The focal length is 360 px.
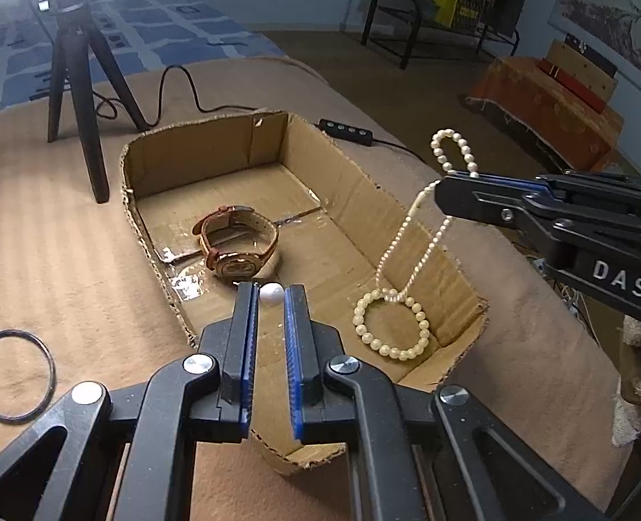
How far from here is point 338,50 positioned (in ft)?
5.200

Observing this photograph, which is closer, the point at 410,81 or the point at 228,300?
the point at 228,300

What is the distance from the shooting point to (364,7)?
70.84 inches

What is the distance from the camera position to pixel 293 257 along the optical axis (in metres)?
0.287

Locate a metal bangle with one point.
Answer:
[14, 375]

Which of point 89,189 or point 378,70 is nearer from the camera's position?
point 89,189

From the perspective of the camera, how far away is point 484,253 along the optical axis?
36.1 cm

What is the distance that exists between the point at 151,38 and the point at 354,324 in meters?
0.666

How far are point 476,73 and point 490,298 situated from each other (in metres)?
2.223

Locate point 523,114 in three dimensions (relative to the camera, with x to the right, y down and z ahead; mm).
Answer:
(921, -589, 1303)

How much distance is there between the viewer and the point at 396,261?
284 mm

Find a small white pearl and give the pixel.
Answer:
(271, 293)

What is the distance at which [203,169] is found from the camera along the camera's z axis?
1.002 feet

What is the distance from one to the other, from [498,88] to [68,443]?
1727mm

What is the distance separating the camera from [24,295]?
200 mm

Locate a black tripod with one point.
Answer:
(81, 81)

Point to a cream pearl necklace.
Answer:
(395, 320)

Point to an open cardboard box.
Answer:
(360, 180)

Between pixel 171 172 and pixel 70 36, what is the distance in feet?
0.507

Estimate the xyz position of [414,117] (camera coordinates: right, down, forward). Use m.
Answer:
(0.379, -0.536, 1.275)

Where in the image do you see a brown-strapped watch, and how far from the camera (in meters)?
(238, 241), 0.280 meters

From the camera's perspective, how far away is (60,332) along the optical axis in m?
0.197
